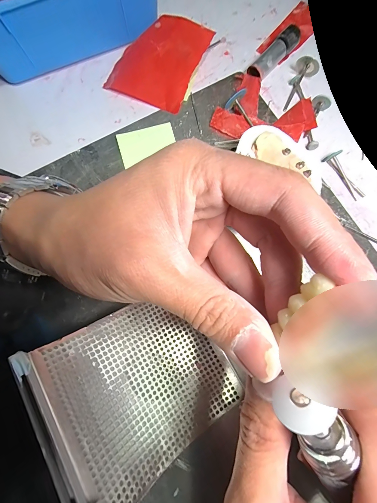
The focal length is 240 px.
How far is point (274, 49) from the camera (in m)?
0.22
